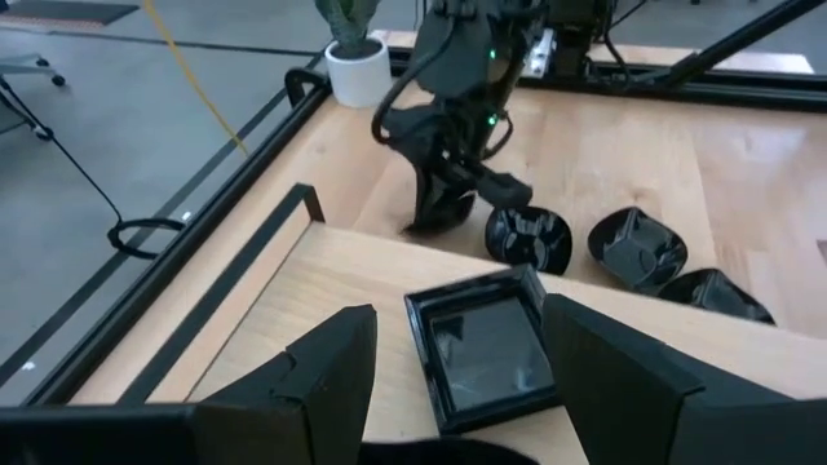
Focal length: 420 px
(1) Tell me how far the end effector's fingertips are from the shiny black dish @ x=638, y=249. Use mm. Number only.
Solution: 349
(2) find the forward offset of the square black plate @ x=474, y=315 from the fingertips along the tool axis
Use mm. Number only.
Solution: 75
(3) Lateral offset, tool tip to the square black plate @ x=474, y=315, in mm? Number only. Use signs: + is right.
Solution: 17
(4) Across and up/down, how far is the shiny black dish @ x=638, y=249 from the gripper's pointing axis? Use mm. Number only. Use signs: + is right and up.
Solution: (200, -91)
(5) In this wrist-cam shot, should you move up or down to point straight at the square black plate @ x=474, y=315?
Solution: down
